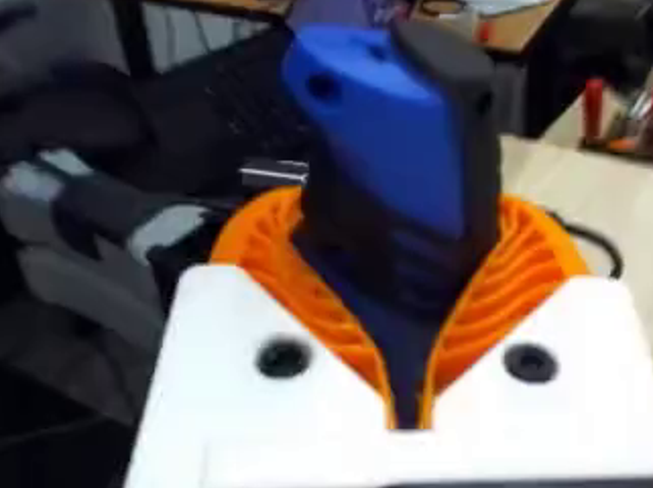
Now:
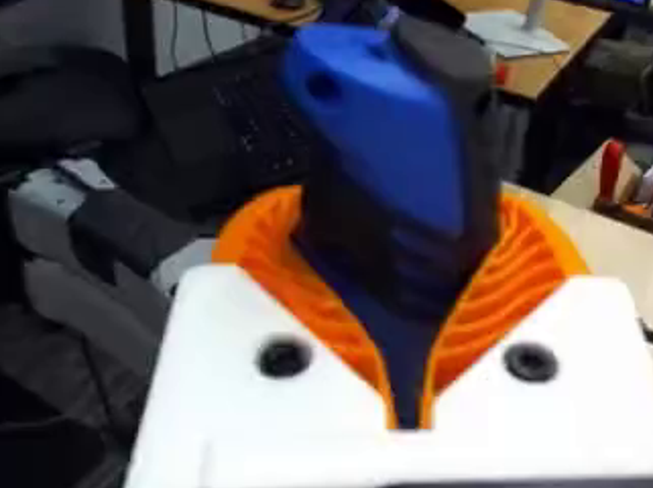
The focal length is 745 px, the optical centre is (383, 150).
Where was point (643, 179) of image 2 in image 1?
[630, 114]
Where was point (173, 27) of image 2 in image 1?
[167, 29]
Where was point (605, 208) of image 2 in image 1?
[592, 145]
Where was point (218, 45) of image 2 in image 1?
[212, 42]
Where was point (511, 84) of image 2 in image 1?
[496, 41]
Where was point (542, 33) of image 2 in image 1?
out of view
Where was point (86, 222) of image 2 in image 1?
[68, 208]
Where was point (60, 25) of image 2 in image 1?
[56, 44]
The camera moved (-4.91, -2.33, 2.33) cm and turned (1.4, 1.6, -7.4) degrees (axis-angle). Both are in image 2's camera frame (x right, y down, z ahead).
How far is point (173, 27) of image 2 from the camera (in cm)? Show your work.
Match in image 1: (167, 29)
Lens distortion: small
With the camera's turn undone = (167, 29) rotated by (-1.4, -1.6, 7.4) degrees = (162, 18)
Shift in x = 162 - 173 = -11 px
Pixels from centre = 162 - 383 = -221 px
Depth = (focal length · move right - pixels from centre · move ahead) / shift = (745 · (-4.91) - (-221) · 2.33) / (-11) = (-3657.95 - (-514.93)) / (-11) = -3143.02 / (-11) = 285.7 cm
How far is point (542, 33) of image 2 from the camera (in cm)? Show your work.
Match in image 1: out of view, so can't triangulate
Depth ≈ 170.4 cm
